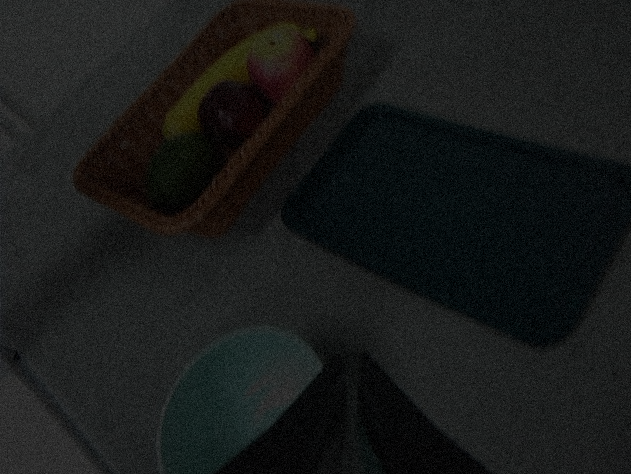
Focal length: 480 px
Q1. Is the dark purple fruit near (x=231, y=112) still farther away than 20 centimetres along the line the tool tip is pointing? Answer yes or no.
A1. yes

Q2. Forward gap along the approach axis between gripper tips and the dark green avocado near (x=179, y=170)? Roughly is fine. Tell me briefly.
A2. 34 centimetres along the approach axis.

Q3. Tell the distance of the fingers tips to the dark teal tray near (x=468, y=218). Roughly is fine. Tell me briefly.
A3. About 28 centimetres from the dark teal tray near (x=468, y=218).

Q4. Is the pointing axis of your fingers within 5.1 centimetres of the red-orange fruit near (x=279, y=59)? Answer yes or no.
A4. no

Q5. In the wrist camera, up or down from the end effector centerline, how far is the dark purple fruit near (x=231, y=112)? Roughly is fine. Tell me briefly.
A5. Estimate: 3 centimetres up.

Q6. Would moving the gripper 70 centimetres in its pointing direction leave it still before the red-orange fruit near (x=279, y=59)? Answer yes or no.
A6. no

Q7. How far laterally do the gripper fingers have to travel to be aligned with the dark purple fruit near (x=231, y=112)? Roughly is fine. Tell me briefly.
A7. 11 centimetres to the left or so.

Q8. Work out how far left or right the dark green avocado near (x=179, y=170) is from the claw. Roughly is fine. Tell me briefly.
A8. Probably 16 centimetres to the left.

